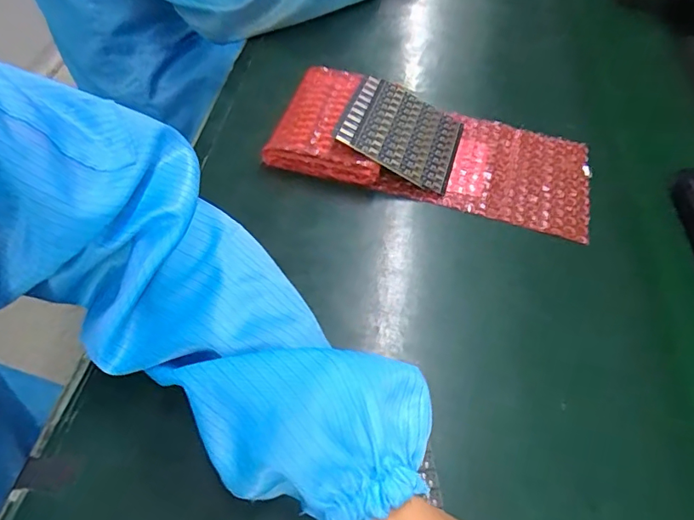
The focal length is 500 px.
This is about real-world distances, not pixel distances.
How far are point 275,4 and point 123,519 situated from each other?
49.5cm

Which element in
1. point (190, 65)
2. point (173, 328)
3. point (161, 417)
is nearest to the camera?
point (173, 328)

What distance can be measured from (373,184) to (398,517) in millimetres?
265

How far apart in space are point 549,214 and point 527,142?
0.285ft

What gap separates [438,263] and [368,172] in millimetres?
93

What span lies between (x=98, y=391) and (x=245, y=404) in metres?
0.140

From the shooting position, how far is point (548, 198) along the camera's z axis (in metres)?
0.411

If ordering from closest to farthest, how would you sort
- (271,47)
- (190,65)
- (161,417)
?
(161,417) → (271,47) → (190,65)

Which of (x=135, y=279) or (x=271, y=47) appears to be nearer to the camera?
(x=135, y=279)

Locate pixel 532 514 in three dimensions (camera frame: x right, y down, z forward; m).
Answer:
(0.103, 0.141, 0.276)

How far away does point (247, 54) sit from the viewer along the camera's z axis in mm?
529

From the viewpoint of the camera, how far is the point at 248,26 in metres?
0.549

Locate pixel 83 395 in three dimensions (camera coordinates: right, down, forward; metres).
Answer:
(-0.159, 0.082, 0.301)

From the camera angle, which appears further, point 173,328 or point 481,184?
point 481,184

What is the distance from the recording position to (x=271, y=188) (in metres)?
0.414

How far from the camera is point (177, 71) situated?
67.1 centimetres

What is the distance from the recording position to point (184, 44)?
667 millimetres

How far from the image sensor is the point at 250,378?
0.219m

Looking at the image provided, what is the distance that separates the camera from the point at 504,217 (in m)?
0.402

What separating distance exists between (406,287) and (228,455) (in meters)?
0.181

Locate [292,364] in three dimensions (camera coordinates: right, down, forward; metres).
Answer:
(-0.024, 0.046, 0.221)

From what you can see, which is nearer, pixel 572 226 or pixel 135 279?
pixel 135 279

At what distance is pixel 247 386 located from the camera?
0.218 metres
